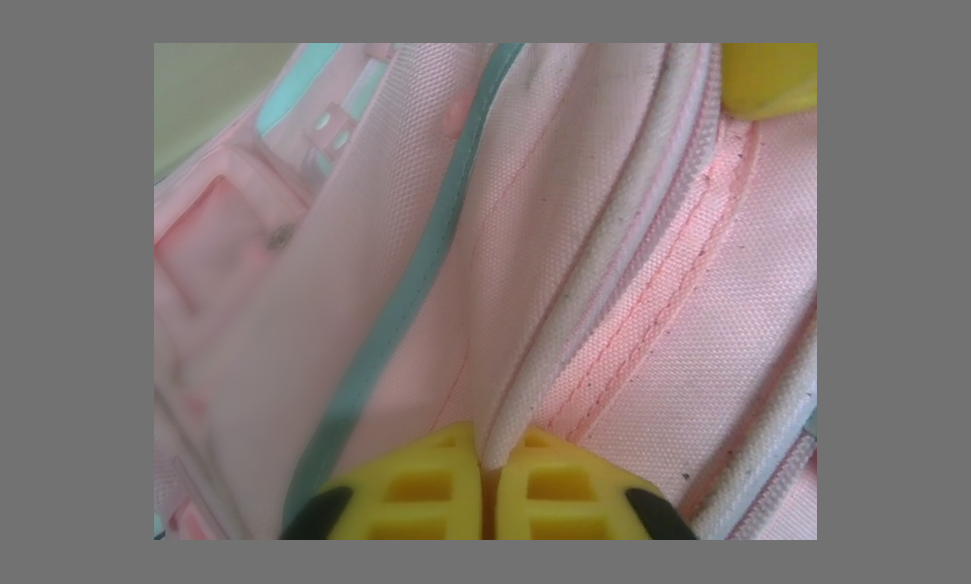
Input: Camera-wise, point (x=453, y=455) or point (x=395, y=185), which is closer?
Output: Point (x=453, y=455).
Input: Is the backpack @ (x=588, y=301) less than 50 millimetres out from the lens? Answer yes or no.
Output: No.
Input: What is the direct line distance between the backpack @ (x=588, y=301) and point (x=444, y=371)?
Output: 43 millimetres.
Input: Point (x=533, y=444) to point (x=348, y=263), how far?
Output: 87 millimetres.
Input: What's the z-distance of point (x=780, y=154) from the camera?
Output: 88 millimetres.
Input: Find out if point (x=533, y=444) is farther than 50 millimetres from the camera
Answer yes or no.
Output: Yes.
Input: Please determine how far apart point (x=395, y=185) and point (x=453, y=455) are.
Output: 78 millimetres.
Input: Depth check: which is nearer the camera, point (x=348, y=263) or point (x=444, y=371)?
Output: Point (x=444, y=371).
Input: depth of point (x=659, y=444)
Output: 85 millimetres.
